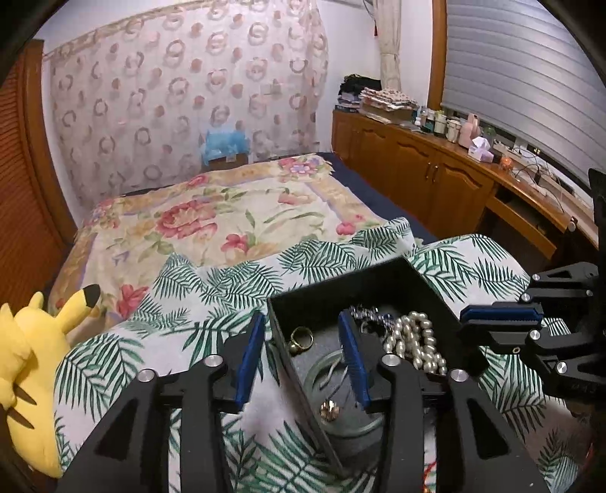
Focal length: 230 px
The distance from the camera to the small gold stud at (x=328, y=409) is 5.8 inches.
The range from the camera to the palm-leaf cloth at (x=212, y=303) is 18.4 inches.
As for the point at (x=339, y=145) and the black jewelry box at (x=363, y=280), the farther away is the point at (x=339, y=145).
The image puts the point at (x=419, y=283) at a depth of 7.2 inches.
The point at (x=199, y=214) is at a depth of 34.1 inches.
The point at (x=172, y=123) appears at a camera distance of 52.6 inches.
